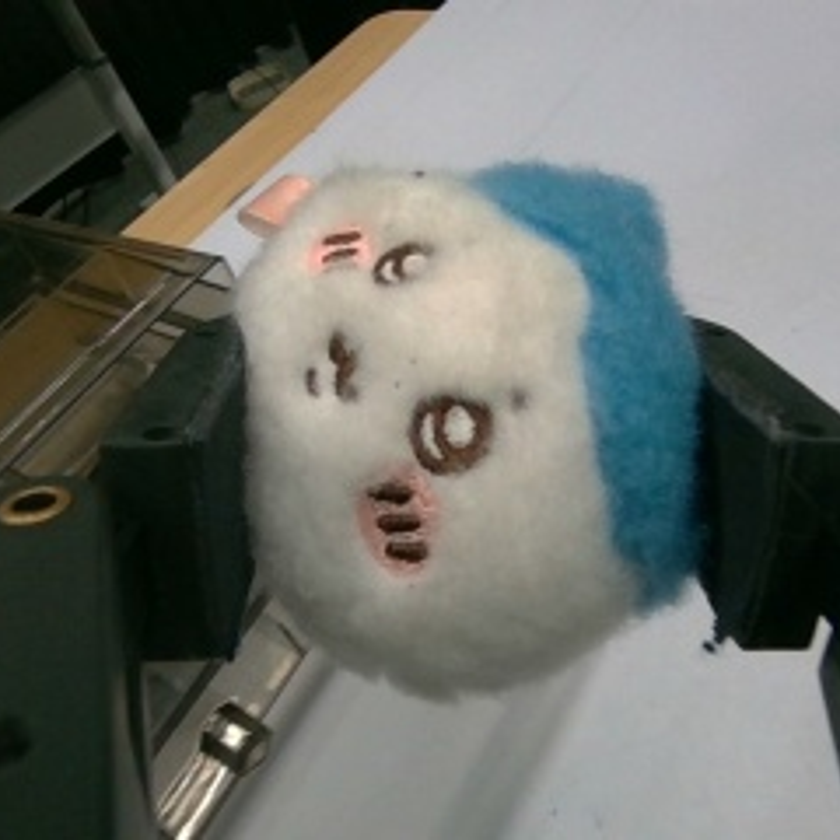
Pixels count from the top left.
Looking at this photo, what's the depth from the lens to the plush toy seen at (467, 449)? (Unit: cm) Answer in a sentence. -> The depth of the plush toy seen at (467, 449) is 7.4 cm.
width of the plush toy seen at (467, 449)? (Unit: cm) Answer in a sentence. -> Edge to edge, the plush toy seen at (467, 449) spans 4.8 cm.
